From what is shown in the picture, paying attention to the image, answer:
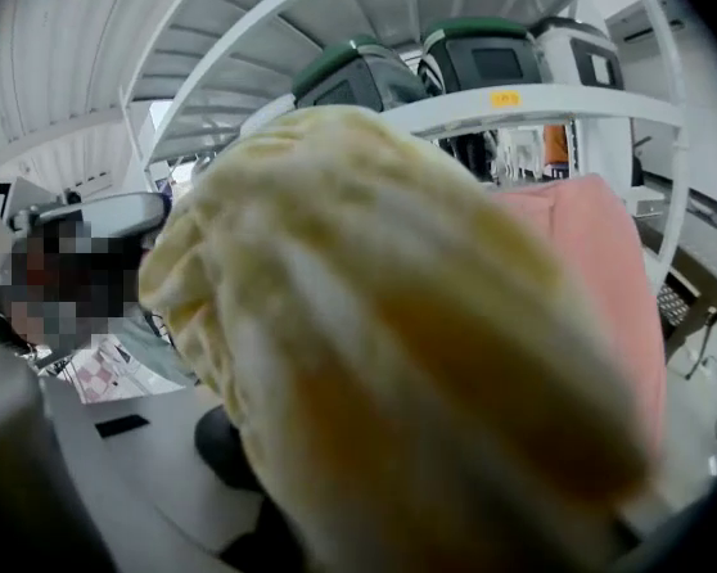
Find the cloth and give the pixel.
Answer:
(402, 359)

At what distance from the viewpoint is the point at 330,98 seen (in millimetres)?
342

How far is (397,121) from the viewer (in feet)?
0.943

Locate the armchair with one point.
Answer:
(582, 256)

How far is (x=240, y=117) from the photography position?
0.680 metres

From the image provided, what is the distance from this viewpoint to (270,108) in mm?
442

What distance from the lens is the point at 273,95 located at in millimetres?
623

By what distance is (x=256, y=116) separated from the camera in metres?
0.459

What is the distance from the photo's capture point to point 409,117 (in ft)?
0.913

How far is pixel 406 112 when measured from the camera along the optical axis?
273mm
